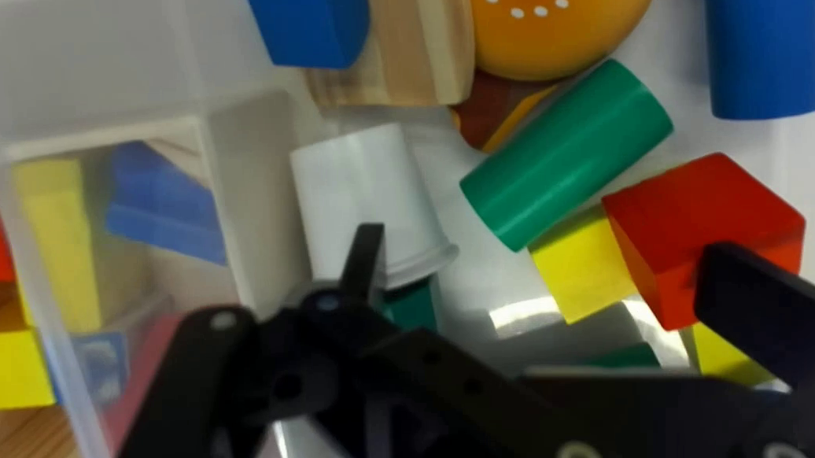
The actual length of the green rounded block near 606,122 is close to 5.8 centimeters.
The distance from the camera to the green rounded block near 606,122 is 16.1 centimeters.
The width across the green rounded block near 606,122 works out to 2.7 centimeters.
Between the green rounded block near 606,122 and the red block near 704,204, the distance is 3.7 centimeters.
